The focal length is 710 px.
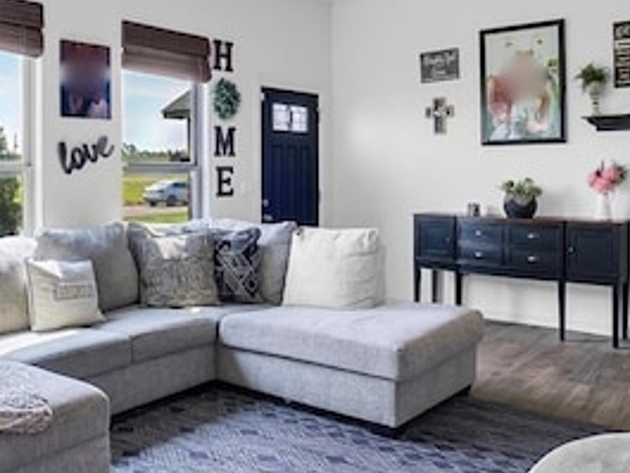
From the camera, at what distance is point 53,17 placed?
4.18 metres

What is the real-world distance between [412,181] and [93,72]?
118 inches

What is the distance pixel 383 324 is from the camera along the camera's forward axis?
3540 millimetres

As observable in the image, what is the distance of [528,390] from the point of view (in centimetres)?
415

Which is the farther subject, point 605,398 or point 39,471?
point 605,398

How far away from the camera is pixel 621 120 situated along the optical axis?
5296mm

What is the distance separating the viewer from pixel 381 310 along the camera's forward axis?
385 cm

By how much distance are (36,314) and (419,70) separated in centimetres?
401

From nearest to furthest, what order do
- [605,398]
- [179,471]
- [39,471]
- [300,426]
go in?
[39,471]
[179,471]
[300,426]
[605,398]

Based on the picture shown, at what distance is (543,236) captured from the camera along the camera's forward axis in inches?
206

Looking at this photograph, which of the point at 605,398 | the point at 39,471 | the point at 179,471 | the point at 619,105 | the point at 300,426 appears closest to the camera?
the point at 39,471

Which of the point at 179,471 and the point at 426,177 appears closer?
the point at 179,471

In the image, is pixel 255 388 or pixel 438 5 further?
pixel 438 5

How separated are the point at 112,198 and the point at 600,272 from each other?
3349 mm

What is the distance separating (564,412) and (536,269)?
5.27 feet

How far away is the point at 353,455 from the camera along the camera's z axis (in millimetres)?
3146

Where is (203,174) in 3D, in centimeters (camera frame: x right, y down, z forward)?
(-88, -48, 538)

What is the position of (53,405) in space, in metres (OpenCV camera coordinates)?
(-0.90, 0.58, 2.38)

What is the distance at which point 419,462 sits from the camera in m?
3.11

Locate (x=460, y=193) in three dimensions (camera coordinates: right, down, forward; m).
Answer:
(1.18, -0.37, 6.07)

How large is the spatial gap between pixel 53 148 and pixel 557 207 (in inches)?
149

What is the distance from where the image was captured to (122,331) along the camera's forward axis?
3.46 m

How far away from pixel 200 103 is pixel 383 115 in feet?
5.95
